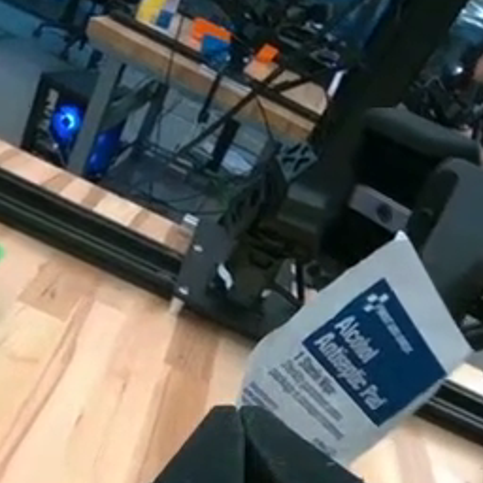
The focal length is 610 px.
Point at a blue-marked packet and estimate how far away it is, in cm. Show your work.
Pixel: (355, 363)
Edge pixels: (308, 302), (402, 417)
Span in pixels = sqrt((402 - 308)**2 + (417 - 302)**2) = 149 px
Real span ~ 3.3 cm
Distance = focal length * real span / span in pixels = 610 * 3.3 / 149 = 13.5 cm
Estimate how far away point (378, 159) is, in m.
0.20
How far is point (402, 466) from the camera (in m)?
0.54
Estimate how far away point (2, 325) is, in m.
0.47
